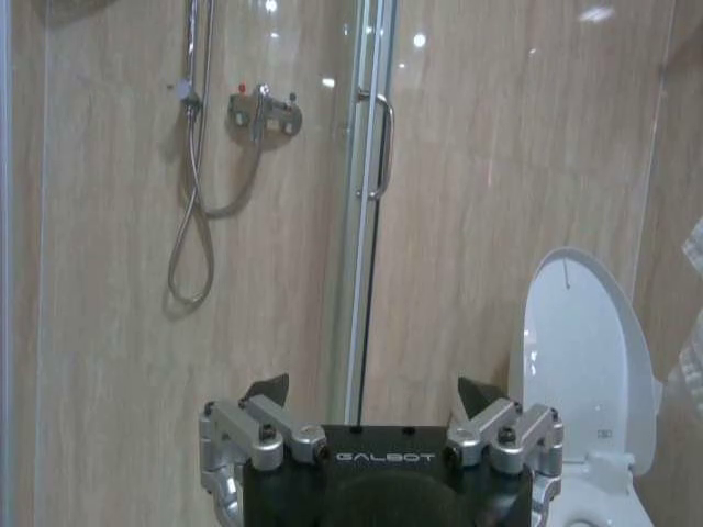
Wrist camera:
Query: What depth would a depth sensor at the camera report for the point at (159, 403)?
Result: I'd estimate 99.4 cm.
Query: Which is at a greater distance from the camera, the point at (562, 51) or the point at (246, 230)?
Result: That's the point at (562, 51).
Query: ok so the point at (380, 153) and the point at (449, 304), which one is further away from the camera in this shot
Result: The point at (449, 304) is the more distant one.
